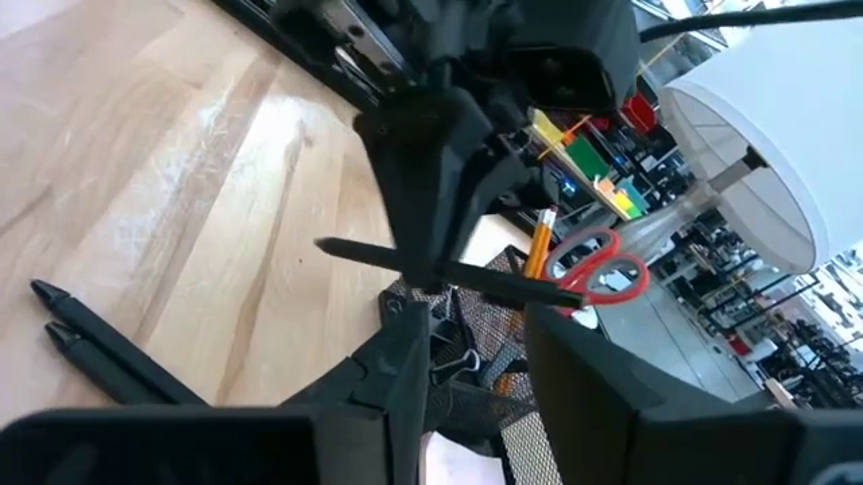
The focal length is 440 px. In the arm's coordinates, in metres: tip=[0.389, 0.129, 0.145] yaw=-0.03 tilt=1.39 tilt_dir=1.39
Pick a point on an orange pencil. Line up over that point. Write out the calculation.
Orange pencil: at (541, 241)
Spot straight below the gripper: below the image
Gap right in the image ≈ 0.132 m
Gap up in the image ≈ 0.209 m
Image right, in the arm's axes = (cos(yaw), sin(yaw)) = (cos(-0.03), sin(-0.03)) = (1.000, -0.030)
Image up, in the arm's axes = (-sin(yaw), cos(yaw)) = (0.030, 1.000)
Move = gap right · image right + gap up · image up = 0.132 · (1.000, -0.030) + 0.209 · (0.030, 1.000) = (0.138, 0.205) m
New position = tip + move = (0.389, 0.129) + (0.138, 0.205) = (0.527, 0.334) m
Length of the move = √(0.138² + 0.205²) = 0.247 m
Lined up before moving (within 0.02 m)? 0.247 ≥ 0.02, so no
